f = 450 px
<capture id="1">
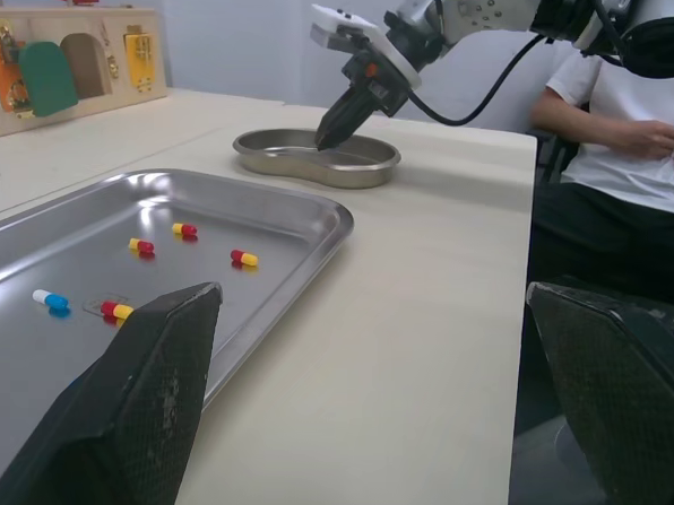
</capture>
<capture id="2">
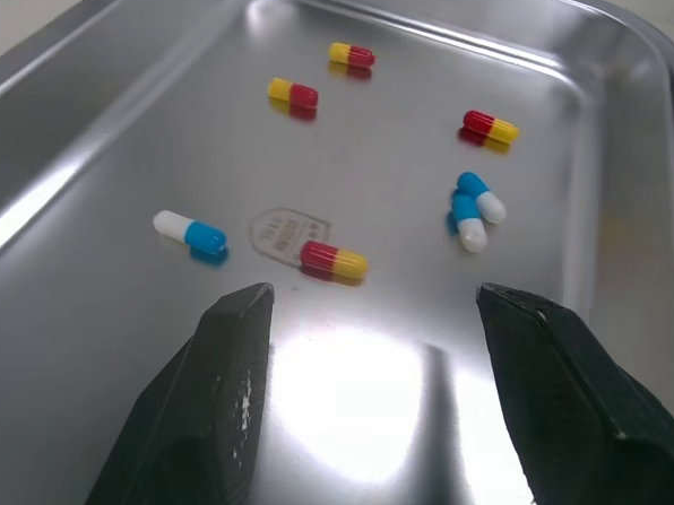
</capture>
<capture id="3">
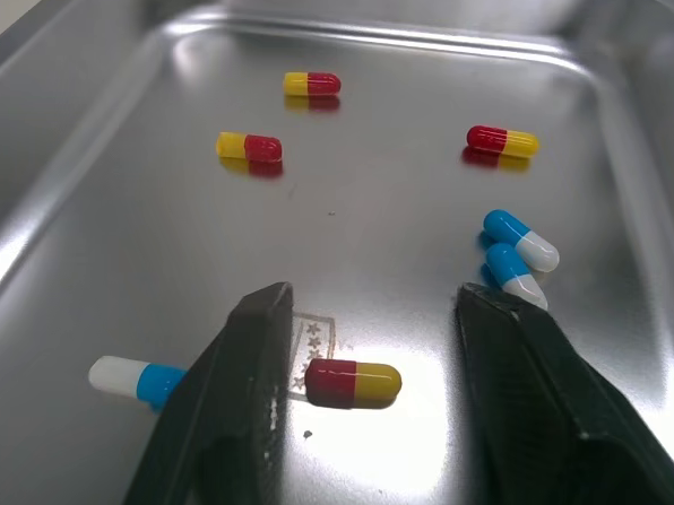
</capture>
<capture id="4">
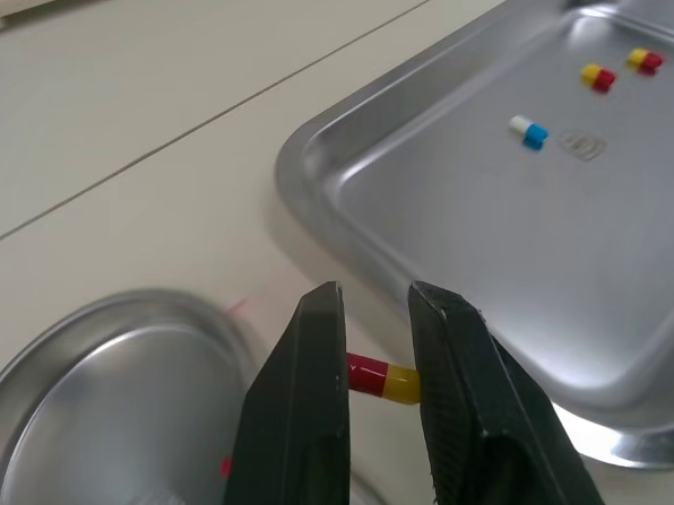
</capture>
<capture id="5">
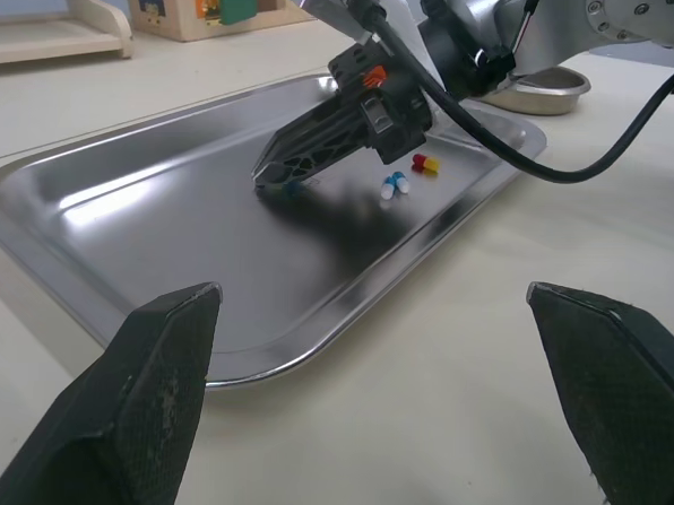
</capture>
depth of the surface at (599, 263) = 224 mm
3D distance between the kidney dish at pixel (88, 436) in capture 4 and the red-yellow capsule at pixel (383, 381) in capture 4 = 143 mm
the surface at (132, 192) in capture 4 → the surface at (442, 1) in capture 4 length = 278 mm
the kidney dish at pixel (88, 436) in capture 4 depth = 171 mm
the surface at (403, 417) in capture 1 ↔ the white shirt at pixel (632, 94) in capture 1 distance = 1058 mm
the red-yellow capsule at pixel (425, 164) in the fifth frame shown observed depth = 305 mm
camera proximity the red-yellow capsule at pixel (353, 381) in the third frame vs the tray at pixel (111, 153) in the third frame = the red-yellow capsule
